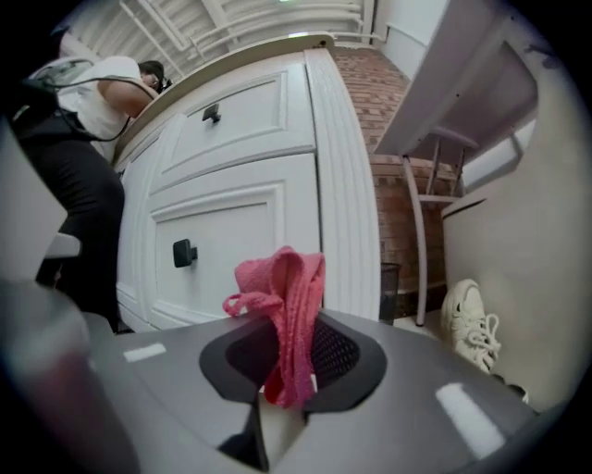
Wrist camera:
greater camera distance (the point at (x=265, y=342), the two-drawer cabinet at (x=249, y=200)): The two-drawer cabinet at (x=249, y=200)
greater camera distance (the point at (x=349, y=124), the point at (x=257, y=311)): The point at (x=349, y=124)
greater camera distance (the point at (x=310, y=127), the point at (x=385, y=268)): The point at (x=385, y=268)
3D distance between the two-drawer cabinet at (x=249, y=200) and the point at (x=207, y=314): 5.5 inches
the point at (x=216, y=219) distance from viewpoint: 5.5 inches
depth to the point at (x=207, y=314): 5.3 inches
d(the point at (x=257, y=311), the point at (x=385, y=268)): 14.7 inches
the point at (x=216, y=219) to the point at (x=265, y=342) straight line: 5.0 inches
